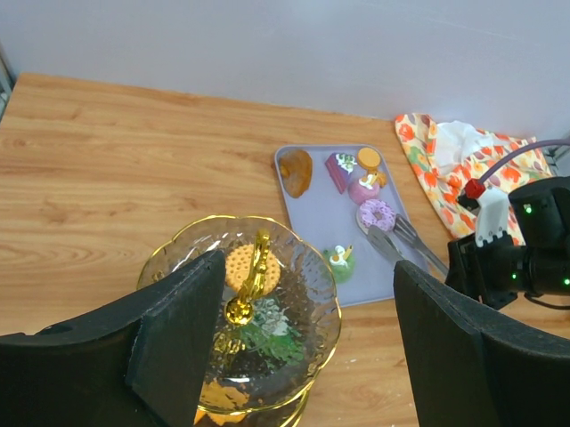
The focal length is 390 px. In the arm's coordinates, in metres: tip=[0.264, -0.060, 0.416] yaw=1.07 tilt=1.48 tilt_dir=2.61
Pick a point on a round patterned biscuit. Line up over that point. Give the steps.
Round patterned biscuit: pixel (239, 258)
Where the gripper would land: (250, 365)
Offset right in the image ~ -0.018 m
Offset up in the image ~ 0.086 m
Image right, in the arm's axes = (cos(yaw), sin(yaw)) = (cos(1.07), sin(1.07)) = (0.480, 0.877)
Image up, in the arm's axes = (-sin(yaw), cos(yaw)) = (-0.877, 0.480)
Move = offset right * image right + offset up * image up = -0.018 * (0.480, 0.877) + 0.086 * (-0.877, 0.480) = (-0.084, 0.025) m
Goal = tip + move = (0.264, -0.060) + (-0.084, 0.025) = (0.180, -0.035) m
Distance to move = sqrt((-0.084)**2 + 0.025**2) = 0.088 m
Already lined up (within 0.02 m)? 0.088 >= 0.02, so no
